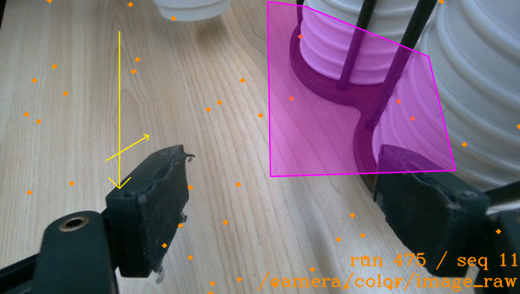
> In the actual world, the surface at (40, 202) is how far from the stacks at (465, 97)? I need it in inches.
10.0
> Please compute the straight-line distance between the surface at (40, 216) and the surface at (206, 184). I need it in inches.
4.6
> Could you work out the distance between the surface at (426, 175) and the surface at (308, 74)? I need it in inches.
5.7
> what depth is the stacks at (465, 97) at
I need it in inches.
3.6
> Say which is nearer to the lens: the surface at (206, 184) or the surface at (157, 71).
surface at (206, 184)
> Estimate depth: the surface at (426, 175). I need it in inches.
2.9
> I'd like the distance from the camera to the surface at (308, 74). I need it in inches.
8.0
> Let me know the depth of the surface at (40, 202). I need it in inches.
7.4
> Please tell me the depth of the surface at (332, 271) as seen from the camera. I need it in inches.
5.9
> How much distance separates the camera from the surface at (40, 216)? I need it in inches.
7.2
